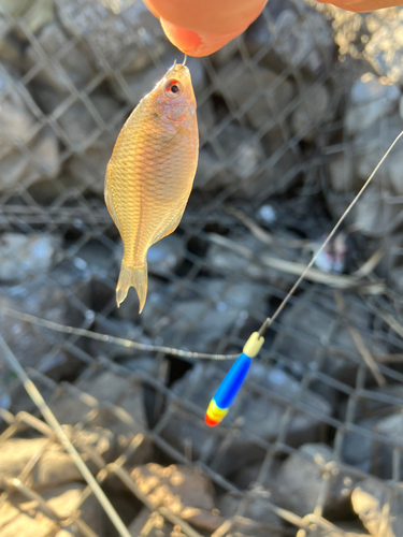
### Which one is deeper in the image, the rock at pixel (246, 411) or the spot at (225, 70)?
spot at (225, 70)

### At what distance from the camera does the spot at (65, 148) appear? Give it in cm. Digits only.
57.0

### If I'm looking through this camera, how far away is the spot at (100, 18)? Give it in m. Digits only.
0.481

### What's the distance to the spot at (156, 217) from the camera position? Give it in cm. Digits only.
21.0

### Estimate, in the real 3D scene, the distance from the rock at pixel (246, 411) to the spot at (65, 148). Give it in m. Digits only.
0.372

